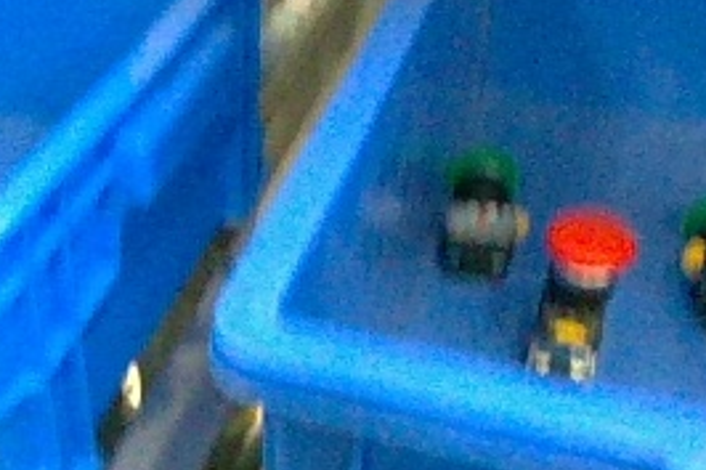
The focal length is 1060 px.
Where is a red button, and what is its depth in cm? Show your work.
Pixel: (590, 237)
Endpoints: (548, 241), (635, 241)
Span in pixels = 635 - 548 = 87 px
Actual span: about 4.0 cm
Depth = focal length * actual span / span in pixels = 1060 * 4.0 / 87 = 48.7 cm
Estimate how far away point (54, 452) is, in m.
0.41
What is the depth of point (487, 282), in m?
0.55
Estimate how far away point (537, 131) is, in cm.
67.3
